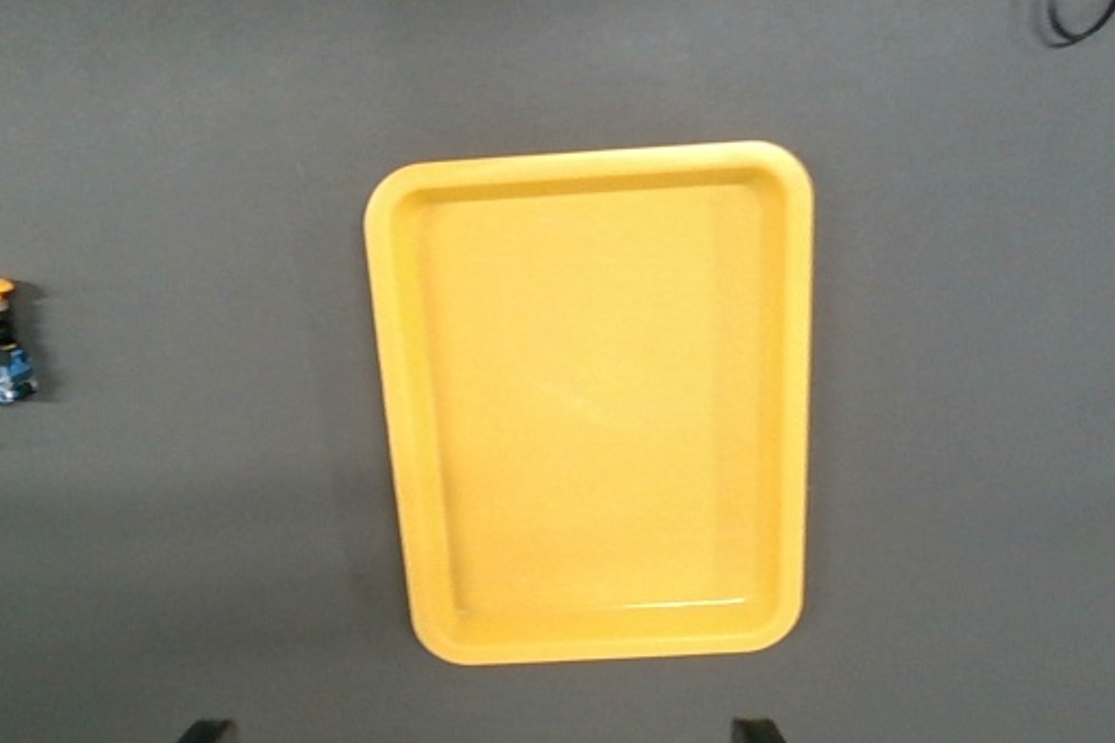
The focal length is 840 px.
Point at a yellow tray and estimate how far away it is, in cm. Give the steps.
Position in the image: (593, 316)
Endpoints: (585, 153), (612, 656)
Size in the image = √((612 − 585)² + (656 − 153)²) = 504 px
Actual size ≈ 33.5 cm
Distance = focal length × actual size / size in the image = 840 × 33.5 / 504 = 55.8 cm
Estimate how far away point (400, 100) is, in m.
0.511
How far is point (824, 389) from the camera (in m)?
0.554
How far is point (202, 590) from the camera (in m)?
0.613
